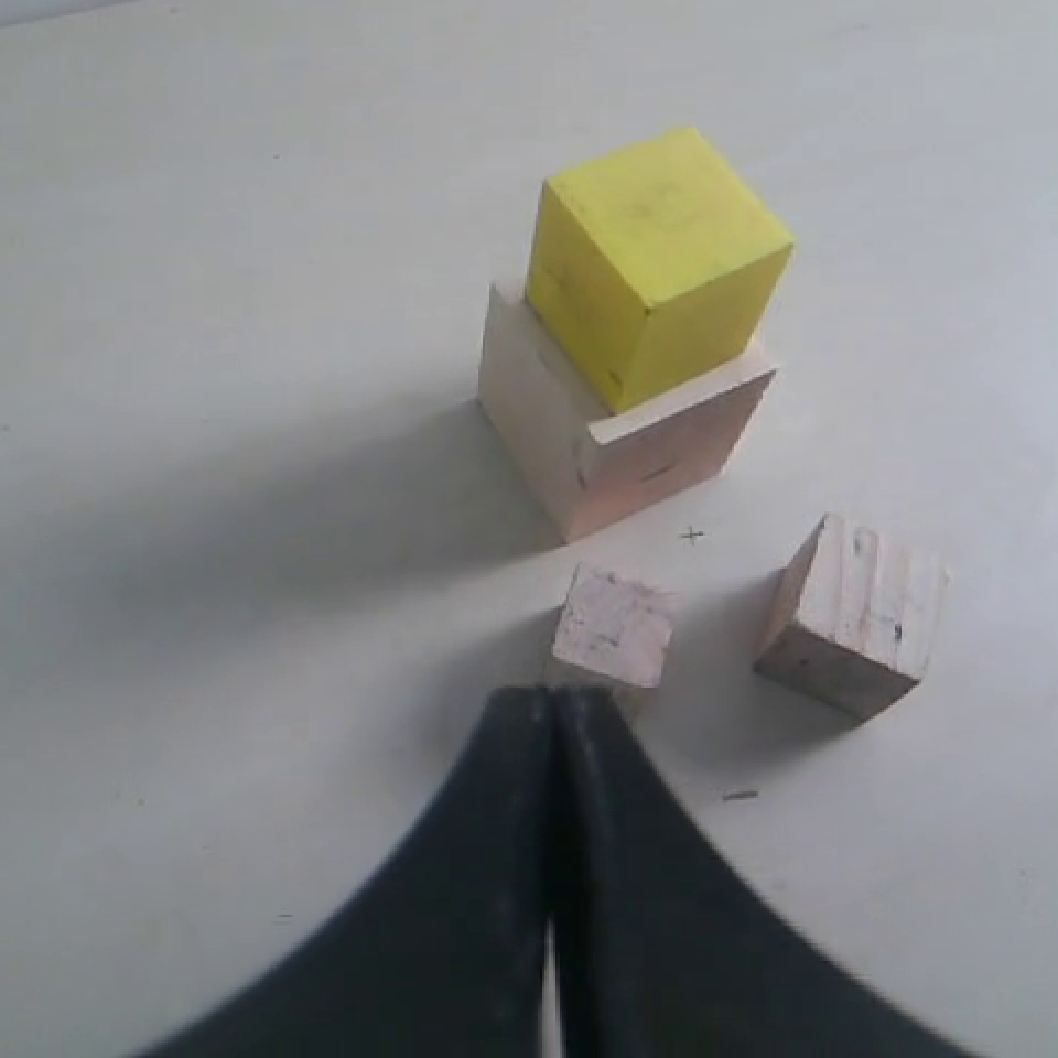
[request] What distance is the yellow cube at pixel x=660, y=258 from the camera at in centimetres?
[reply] 34
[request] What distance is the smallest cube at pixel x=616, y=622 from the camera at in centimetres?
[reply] 38
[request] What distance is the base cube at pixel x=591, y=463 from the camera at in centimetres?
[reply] 38
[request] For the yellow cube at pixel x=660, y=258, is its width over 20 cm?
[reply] no
